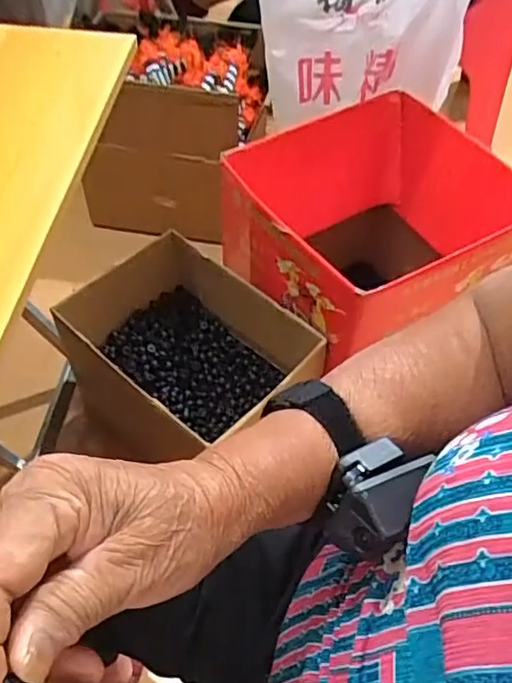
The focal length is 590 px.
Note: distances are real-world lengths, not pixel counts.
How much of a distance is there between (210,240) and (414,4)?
580 mm

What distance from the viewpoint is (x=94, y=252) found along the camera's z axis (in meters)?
1.465

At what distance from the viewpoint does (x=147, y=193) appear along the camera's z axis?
1.355m

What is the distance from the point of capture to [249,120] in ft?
4.446

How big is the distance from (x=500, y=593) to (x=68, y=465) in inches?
6.29

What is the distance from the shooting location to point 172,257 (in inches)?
40.68

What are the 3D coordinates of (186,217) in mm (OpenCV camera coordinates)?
(-155, -237, 1421)

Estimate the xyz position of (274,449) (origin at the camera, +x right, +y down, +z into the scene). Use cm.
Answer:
(0.8, 5.2, 26.5)

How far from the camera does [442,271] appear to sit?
859mm

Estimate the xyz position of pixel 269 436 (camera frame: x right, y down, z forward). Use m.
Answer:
(0.006, 0.048, 0.277)

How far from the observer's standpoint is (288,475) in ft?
0.848

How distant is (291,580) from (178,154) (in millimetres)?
1011

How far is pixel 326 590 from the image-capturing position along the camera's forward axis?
315 mm

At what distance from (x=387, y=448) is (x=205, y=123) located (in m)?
1.060

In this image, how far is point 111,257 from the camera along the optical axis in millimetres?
1481

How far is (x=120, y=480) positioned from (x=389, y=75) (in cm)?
101.8

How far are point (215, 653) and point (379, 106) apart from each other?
3.104 feet

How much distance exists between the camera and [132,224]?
4.683 feet
